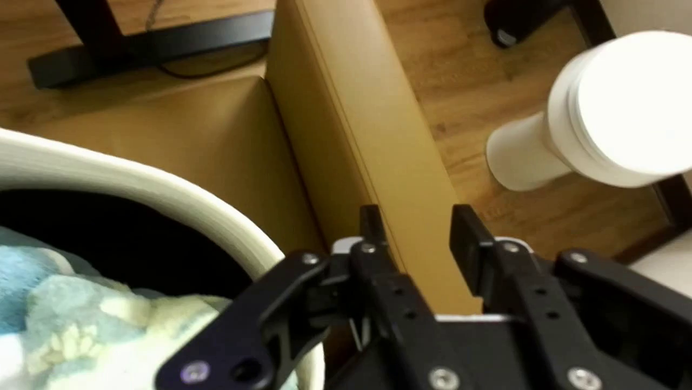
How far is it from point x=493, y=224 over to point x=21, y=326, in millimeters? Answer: 1241mm
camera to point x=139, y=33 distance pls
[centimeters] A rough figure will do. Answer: 103cm
